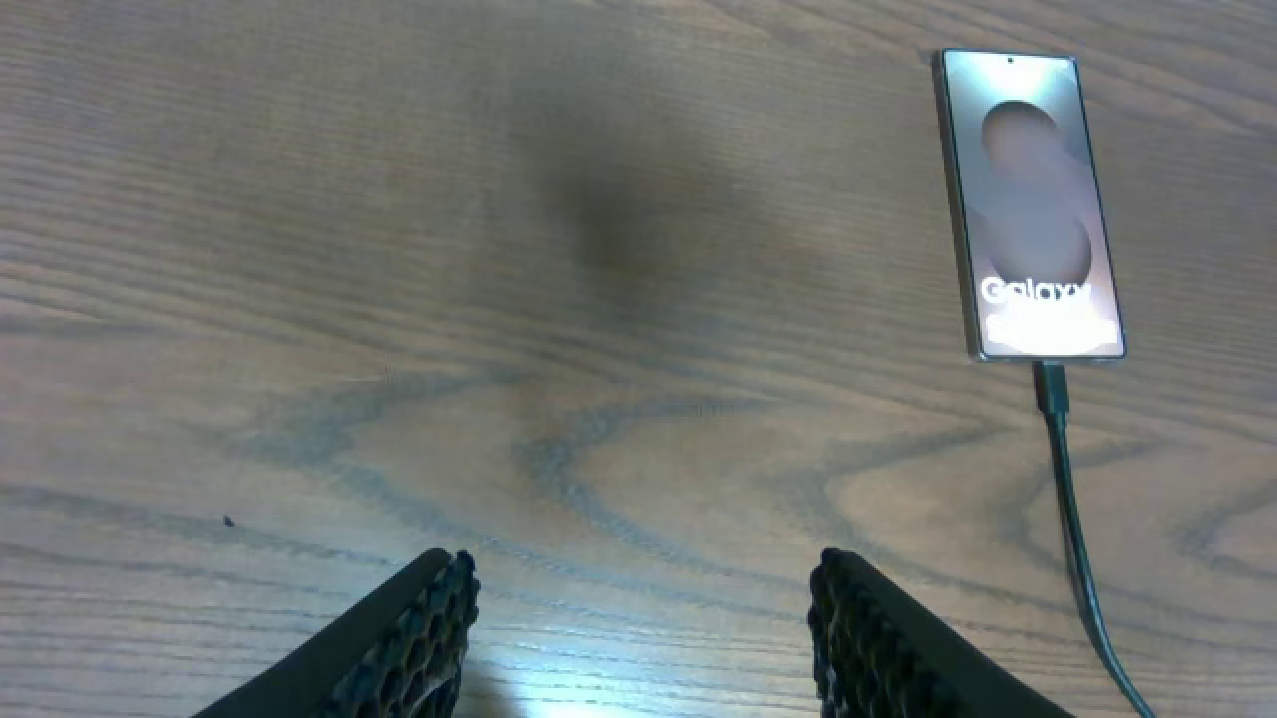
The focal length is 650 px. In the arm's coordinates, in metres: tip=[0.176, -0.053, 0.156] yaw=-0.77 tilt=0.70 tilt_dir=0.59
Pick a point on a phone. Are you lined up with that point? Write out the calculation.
Phone: at (1030, 236)
Where the gripper would land if lowered straight down: (566, 539)
Offset right in the picture ≈ 0.215 m
Offset up in the picture ≈ 0.140 m
Picture right, in the arm's axes = (cos(yaw), sin(yaw)) = (cos(-0.77), sin(-0.77)) = (0.718, -0.696)
Picture up, in the arm's axes = (-sin(yaw), cos(yaw)) = (0.696, 0.718)
Move = offset right * picture right + offset up * picture up = 0.215 * (0.718, -0.696) + 0.140 * (0.696, 0.718) = (0.252, -0.049) m
New position = tip + move = (0.176, -0.053) + (0.252, -0.049) = (0.428, -0.102) m
Length of the move = sqrt(0.252^2 + (-0.049)^2) = 0.257 m
Lined up (within 0.02 m)? 0.257 >= 0.02, so no
